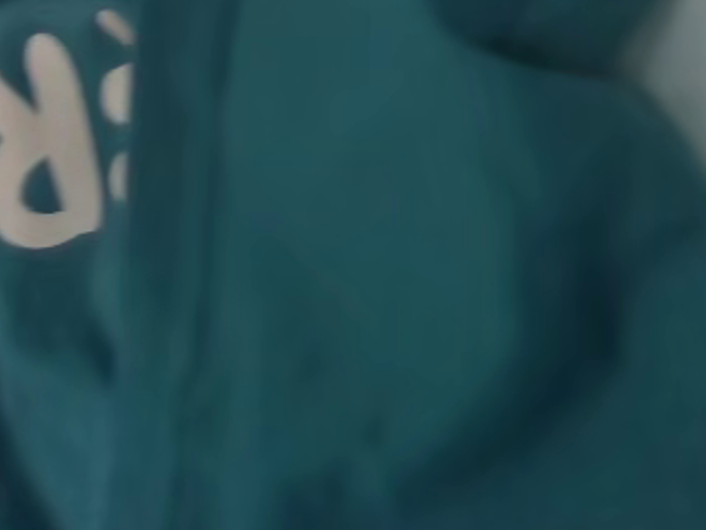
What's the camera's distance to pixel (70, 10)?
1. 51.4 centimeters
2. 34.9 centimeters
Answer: 2.
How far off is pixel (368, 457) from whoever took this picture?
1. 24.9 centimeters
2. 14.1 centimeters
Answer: 1.
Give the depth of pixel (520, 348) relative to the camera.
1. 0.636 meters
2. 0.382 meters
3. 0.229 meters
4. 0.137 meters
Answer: 3.
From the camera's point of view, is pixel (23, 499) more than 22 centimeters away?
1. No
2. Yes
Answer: 2.
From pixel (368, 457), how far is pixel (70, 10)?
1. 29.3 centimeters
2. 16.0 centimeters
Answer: 2.
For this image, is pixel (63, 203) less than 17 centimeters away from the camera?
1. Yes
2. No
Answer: 2.
